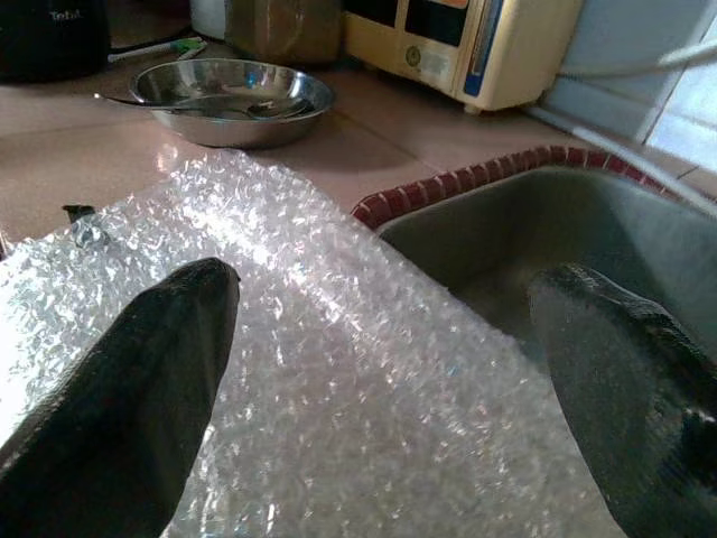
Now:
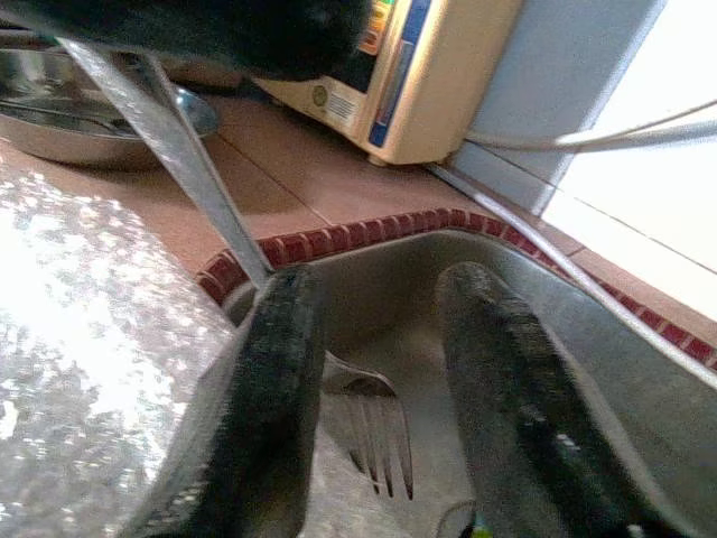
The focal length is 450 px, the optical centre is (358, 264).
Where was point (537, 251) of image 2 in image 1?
[643, 177]
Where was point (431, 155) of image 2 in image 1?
[526, 96]
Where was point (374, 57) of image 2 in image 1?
[464, 10]
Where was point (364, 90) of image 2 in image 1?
[456, 43]
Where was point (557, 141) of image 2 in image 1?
[661, 61]
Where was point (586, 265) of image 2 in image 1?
[699, 184]
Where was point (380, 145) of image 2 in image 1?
[475, 94]
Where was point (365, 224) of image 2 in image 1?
[471, 169]
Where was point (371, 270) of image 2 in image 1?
[479, 210]
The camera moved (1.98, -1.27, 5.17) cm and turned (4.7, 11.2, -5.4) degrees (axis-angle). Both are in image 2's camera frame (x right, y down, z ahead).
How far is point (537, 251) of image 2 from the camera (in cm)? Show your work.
Match in image 1: (643, 177)
Lens distortion: small
With the camera's turn undone = (643, 177) rotated by (-4.7, -11.2, 5.4) degrees = (534, 242)
Shift in y = 242 − 251 = -9 px, too small to triangulate
Estimated depth ≈ 40.5 cm
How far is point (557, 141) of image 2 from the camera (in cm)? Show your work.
Match in image 1: (661, 61)
Lens distortion: small
With the camera's turn undone = (661, 61) rotated by (-4.7, -11.2, 5.4) degrees = (554, 143)
Shift in x = 554 − 557 = -3 px, too small to triangulate
Estimated depth ≈ 45.0 cm
